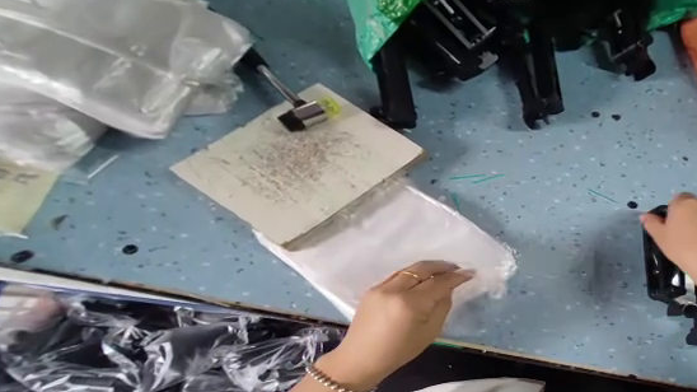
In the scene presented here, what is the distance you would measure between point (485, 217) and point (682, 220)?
0.644 ft

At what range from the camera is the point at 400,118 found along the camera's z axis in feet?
1.495

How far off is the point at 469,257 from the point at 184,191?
30.7cm

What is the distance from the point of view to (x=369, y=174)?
443 millimetres

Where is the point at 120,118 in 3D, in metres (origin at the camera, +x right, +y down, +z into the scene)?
(-0.190, -0.084, 0.497)

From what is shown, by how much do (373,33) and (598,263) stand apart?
0.391 metres

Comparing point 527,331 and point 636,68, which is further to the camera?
point 636,68

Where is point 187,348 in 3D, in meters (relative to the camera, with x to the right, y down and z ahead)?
(-0.237, 0.309, 0.695)

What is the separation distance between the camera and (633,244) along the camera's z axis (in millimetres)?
363

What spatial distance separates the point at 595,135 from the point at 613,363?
34.4 centimetres

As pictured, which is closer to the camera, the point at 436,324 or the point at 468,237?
the point at 436,324

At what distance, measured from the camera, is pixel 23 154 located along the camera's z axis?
0.536 m

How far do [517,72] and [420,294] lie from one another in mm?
359

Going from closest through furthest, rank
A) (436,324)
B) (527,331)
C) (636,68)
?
(436,324) < (527,331) < (636,68)

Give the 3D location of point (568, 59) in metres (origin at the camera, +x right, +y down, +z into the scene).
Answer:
(0.265, -0.229, 0.492)

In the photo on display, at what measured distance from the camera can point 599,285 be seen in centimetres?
35.2

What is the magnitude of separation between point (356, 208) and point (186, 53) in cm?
24.3

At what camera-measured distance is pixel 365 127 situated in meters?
0.471

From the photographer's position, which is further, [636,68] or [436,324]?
[636,68]

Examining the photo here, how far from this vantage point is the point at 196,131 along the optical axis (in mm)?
538

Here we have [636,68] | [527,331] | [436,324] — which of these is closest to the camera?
[436,324]

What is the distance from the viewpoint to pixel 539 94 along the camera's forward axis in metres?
0.435

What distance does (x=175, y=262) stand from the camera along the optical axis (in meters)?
0.478
